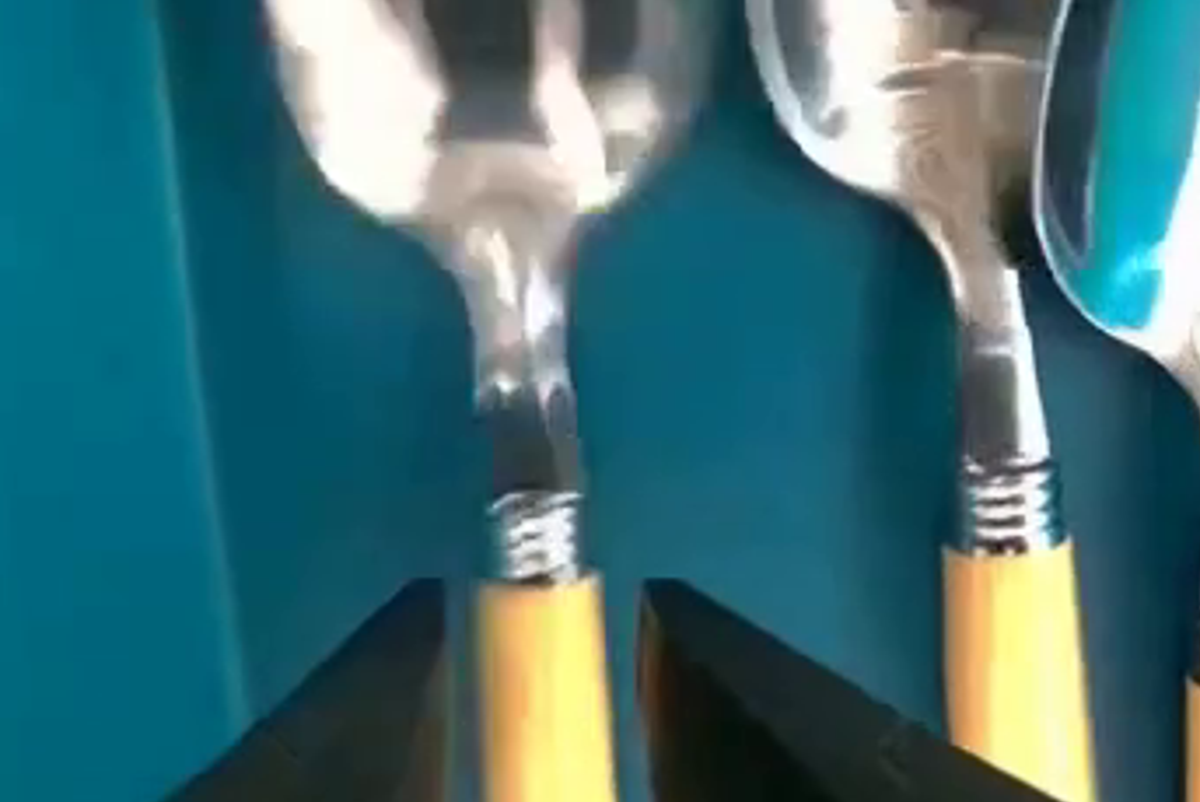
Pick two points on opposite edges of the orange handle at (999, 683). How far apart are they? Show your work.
Physical size ≈ 1.4 cm
Edge pixels: (946, 687), (1085, 678)
Apparent size = sqrt((1085 - 946)^2 + (687 - 678)^2) = 139 px
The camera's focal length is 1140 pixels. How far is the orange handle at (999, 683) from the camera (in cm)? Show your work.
Depth = focal length * physical size / apparent size = 1140 * 1.4 / 139 = 11.5 cm
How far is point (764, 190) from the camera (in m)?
0.120
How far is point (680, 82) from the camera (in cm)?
10.6
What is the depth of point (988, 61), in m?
0.104
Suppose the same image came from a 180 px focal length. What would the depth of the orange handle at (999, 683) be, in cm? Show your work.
Depth = focal length * physical size / apparent size = 180 * 1.4 / 139 = 1.8 cm
